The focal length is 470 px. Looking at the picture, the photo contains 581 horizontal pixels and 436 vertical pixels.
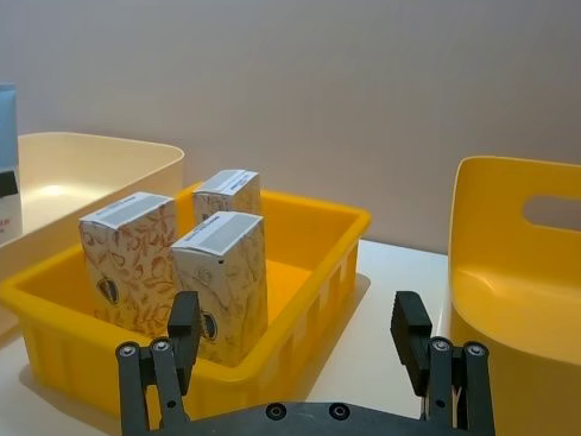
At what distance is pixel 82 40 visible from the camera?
22.45 inches

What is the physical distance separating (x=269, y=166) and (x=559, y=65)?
0.299 metres

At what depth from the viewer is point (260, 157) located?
1.780ft

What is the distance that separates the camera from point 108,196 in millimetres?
411

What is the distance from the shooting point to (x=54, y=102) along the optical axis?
0.626m

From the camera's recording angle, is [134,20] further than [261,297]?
Yes

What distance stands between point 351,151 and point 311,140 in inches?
1.77

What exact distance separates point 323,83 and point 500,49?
0.546ft

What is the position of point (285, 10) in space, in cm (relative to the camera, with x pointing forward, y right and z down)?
(47.0, -0.5, -21.1)

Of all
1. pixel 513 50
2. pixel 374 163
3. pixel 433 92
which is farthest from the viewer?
pixel 374 163

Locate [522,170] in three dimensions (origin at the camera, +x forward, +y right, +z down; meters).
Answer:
(0.420, 0.204, -0.042)

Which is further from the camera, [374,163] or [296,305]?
[374,163]

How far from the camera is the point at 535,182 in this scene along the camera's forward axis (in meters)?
0.420

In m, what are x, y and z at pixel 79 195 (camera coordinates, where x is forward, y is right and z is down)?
(0.610, -0.283, -0.030)

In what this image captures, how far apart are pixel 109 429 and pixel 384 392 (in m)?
0.178

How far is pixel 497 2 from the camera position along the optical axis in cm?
40.8

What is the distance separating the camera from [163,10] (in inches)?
20.32

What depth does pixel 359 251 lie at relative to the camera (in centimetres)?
50.7

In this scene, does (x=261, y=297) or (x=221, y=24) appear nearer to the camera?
(x=261, y=297)

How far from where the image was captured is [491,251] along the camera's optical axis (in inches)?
17.88

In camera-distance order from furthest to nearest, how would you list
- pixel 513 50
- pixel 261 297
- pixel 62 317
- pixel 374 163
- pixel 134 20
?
pixel 134 20
pixel 374 163
pixel 513 50
pixel 261 297
pixel 62 317

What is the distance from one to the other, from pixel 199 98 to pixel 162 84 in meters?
0.052

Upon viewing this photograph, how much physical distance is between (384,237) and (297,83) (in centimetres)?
19.3
